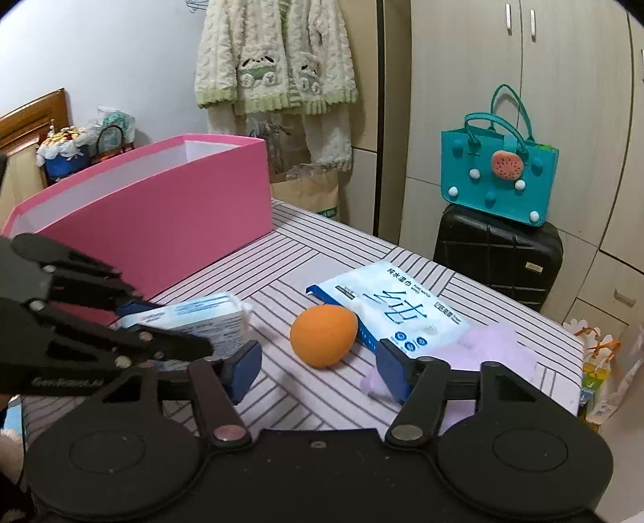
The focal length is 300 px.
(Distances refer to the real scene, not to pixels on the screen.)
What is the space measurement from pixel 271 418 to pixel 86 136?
128.6 cm

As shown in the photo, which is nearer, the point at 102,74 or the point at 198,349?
the point at 198,349

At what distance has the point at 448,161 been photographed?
669 millimetres

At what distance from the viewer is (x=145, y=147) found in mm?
353

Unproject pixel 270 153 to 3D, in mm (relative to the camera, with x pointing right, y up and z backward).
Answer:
(-245, 662, -1462)

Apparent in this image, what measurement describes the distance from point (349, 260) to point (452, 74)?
78.0 centimetres

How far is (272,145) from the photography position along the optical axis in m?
1.436

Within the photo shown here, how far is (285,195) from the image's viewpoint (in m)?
1.081

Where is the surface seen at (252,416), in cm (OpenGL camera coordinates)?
(-3.9, -8.4, -16.7)

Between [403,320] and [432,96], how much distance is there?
85.0 cm

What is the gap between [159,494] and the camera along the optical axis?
35 millimetres

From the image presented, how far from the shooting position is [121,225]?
20.6cm

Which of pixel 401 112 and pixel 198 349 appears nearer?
pixel 198 349

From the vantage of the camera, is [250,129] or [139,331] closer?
[139,331]

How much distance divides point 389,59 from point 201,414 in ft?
3.996

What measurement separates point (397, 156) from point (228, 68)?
723mm

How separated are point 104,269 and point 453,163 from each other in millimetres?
753

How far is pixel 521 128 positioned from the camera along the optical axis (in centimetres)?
61.5

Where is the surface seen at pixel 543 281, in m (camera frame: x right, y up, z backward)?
(0.561, -0.005, -0.588)

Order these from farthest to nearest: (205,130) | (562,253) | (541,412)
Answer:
(205,130)
(562,253)
(541,412)

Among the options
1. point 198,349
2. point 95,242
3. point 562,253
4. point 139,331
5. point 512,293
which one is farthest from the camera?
point 512,293

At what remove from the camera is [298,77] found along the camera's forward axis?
844 millimetres

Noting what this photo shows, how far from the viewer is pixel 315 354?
183 millimetres
